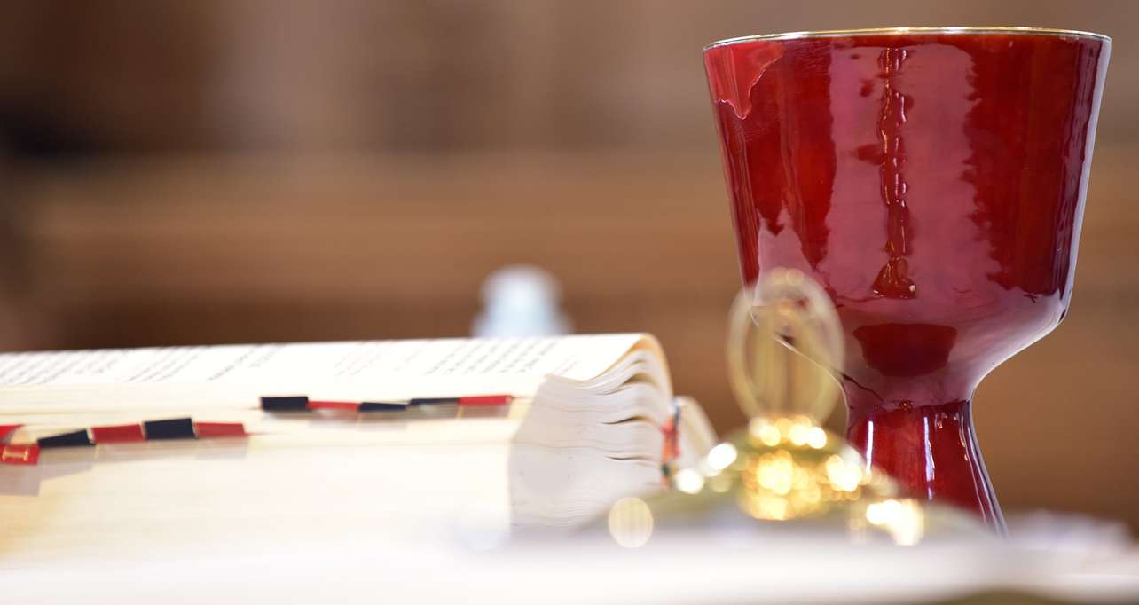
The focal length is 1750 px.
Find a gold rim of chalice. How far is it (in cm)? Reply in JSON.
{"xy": [913, 31], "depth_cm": 47.7}
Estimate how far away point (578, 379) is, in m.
0.51
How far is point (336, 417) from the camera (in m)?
0.49
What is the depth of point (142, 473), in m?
0.48
